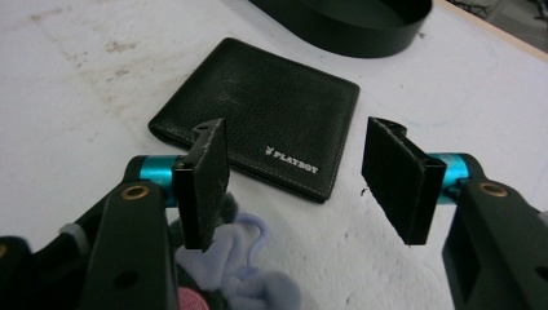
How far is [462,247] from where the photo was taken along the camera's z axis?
0.071 meters

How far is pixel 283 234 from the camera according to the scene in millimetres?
152

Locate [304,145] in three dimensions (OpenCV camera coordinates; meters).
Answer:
(0.019, -0.006, 0.172)

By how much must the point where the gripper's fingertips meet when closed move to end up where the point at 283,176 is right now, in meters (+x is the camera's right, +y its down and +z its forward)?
(-0.003, 0.006, 0.047)

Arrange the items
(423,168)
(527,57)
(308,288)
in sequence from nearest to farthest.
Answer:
1. (423,168)
2. (308,288)
3. (527,57)

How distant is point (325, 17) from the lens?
23.0cm

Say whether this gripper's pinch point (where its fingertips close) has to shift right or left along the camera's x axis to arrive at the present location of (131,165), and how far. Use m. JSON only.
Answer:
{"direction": "left", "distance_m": 0.051}

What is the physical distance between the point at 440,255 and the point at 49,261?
0.576 ft

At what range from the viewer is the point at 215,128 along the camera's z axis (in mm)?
100

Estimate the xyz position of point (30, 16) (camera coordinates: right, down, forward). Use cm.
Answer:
(-19.5, -11.1, 22.4)

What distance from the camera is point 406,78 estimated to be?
0.801ft

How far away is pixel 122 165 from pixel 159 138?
0.027 metres

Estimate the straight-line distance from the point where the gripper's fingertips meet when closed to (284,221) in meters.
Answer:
0.053

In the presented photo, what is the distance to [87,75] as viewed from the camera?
0.646 ft

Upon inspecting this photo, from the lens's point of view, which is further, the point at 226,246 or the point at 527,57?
the point at 527,57

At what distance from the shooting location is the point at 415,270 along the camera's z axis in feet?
0.495

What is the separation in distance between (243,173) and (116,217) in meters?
0.108

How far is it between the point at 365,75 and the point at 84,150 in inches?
8.38

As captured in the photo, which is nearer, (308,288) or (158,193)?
(158,193)

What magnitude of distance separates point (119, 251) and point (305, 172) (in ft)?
0.387

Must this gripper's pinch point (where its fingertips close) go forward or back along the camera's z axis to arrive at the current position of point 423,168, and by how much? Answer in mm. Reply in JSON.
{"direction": "back", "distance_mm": 35}

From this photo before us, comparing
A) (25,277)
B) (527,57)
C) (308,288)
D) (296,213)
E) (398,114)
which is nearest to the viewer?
(25,277)

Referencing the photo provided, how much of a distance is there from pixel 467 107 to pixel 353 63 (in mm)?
101

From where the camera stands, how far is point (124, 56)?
0.212m

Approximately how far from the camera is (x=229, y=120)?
173 millimetres

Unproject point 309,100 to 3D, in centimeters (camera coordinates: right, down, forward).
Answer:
(2.5, -3.7, 19.3)

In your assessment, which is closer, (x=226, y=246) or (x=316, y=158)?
(x=226, y=246)
